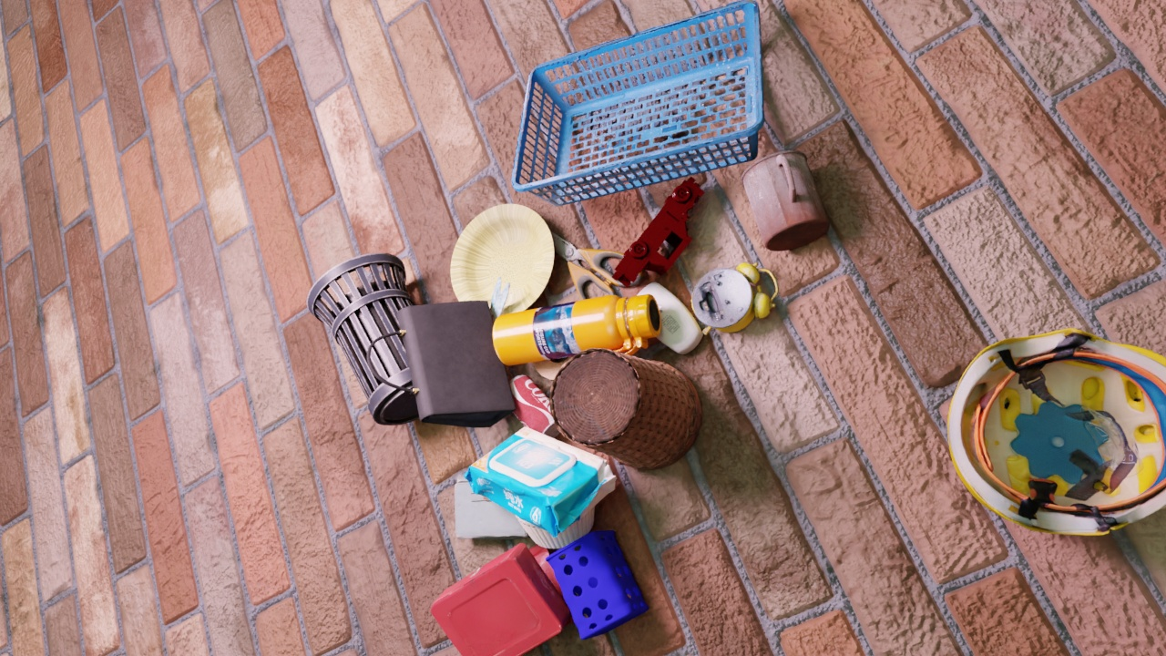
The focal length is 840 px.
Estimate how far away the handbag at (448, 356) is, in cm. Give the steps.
Edges: (458, 302), (458, 426)
True size parallel to the image plane ~ 17.6 cm
Size in the image = 426 - 302 = 124 px
Distance = focal length * true size / size in the image = 840 * 17.6 / 124 = 119.2 cm
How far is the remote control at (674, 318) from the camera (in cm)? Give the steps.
Edges: (648, 283), (690, 352)
True size parallel to the image plane ~ 11.3 cm
Size in the image = sqrt((690 - 648)**2 + (352 - 283)**2) = 81 px
Distance = focal length * true size / size in the image = 840 * 11.3 / 81 = 117.2 cm
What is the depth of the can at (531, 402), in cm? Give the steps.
Edges: (523, 374), (538, 431)
True size parallel to the image plane ~ 8.6 cm
Size in the image = sqrt((538 - 523)**2 + (431 - 374)**2) = 59 px
Distance = focal length * true size / size in the image = 840 * 8.6 / 59 = 122.4 cm
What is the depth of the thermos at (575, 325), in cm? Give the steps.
Edges: (491, 336), (660, 321)
True size parallel to the image plane ~ 23.8 cm
Size in the image = sqrt((660 - 491)**2 + (336 - 321)**2) = 170 px
Distance = focal length * true size / size in the image = 840 * 23.8 / 170 = 117.6 cm
